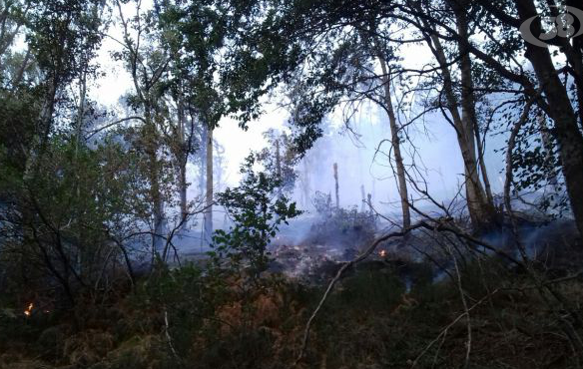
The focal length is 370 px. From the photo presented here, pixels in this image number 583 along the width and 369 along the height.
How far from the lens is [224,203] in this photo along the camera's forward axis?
954cm

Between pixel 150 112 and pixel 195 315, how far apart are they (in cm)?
1215

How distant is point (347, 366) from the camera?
4988mm

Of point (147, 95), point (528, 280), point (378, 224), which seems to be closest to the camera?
point (528, 280)

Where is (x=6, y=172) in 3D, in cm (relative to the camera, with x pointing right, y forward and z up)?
(-567, 733, 25)

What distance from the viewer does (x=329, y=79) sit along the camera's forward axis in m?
7.44

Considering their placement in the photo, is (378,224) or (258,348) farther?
(378,224)

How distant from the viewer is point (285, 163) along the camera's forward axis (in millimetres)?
29150

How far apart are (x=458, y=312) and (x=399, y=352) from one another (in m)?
1.44

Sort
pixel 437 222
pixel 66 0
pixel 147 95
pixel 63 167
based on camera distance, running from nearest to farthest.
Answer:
pixel 437 222 → pixel 63 167 → pixel 66 0 → pixel 147 95

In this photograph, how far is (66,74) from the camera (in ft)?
38.1

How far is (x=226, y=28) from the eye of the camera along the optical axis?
7022mm

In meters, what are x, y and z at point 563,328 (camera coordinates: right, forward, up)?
(3.20, 4.33, -1.70)

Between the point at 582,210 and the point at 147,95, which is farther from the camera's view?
the point at 147,95

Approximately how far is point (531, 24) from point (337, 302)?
5.57 metres

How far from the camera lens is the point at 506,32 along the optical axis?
7214 mm

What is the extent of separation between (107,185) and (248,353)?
19.8ft

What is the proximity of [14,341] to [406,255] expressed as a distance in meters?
10.1

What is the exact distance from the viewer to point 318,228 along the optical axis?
24686mm

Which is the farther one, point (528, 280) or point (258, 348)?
point (528, 280)

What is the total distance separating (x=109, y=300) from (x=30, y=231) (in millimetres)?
2288

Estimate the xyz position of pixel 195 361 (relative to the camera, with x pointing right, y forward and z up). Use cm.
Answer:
(-129, 489, -236)

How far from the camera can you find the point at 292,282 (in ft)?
28.3
